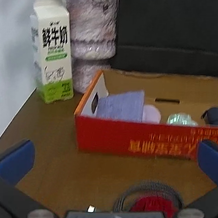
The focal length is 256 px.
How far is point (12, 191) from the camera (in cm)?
7.0
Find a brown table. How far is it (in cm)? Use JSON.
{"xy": [56, 169], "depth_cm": 36.4}
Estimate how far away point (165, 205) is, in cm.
26.4
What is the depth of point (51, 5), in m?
0.530
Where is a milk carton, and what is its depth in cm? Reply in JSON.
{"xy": [53, 56], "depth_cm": 54.0}
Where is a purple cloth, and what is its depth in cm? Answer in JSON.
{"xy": [121, 106], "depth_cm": 47.0}
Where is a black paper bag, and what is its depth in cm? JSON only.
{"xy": [173, 18], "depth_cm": 55.2}
